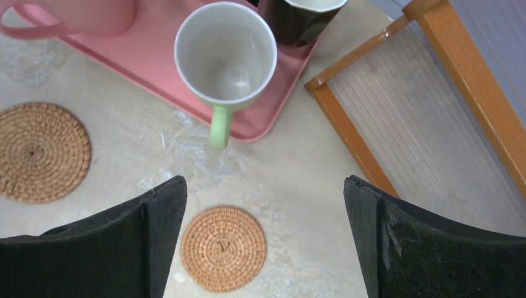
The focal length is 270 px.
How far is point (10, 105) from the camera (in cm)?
28.3
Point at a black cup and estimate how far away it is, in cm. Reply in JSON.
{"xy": [298, 20], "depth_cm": 23.3}
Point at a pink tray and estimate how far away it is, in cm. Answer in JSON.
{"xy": [136, 54], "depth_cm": 29.8}
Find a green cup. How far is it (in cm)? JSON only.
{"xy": [225, 49], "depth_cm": 27.3}
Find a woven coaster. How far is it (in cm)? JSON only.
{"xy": [44, 141], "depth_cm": 28.4}
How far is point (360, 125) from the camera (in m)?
0.336
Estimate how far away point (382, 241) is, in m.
0.101
